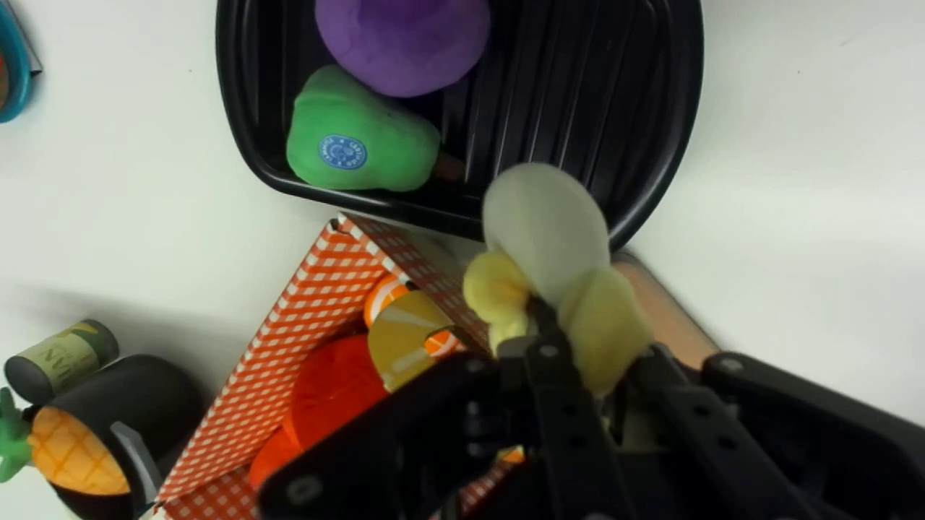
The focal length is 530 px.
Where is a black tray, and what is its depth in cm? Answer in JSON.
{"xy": [576, 96], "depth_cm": 28.2}
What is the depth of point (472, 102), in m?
0.298
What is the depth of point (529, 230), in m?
0.158
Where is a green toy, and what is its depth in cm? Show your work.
Pixel: (361, 146)
Edge pixels: (294, 106), (420, 184)
Size in pixels = sqrt((420 - 294)**2 + (184 - 106)**2) = 148 px
Actual size ~ 7.7 cm
Distance from the camera = focal length * actual size / size in pixels = 530 * 7.7 / 148 = 27.6 cm
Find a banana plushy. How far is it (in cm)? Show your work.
Pixel: (544, 262)
Edge pixels: (477, 314), (609, 259)
Size in pixels = sqrt((609 - 477)**2 + (314 - 259)**2) = 143 px
Actual size ~ 4.2 cm
Distance from the camera = focal length * actual size / size in pixels = 530 * 4.2 / 143 = 15.6 cm
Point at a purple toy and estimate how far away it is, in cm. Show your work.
Pixel: (406, 44)
Edge pixels: (329, 48), (483, 48)
Size in pixels = 483 - 329 = 154 px
Actual size ~ 7.7 cm
Distance from the camera = focal length * actual size / size in pixels = 530 * 7.7 / 154 = 26.5 cm
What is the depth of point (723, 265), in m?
0.299
